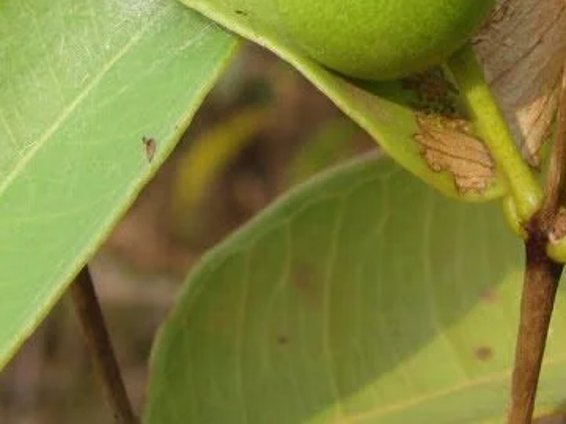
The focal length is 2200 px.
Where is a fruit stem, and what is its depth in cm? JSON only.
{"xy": [494, 132], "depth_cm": 18.8}
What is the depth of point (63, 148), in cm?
18.9
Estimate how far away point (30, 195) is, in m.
0.19
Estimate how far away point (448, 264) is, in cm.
22.7
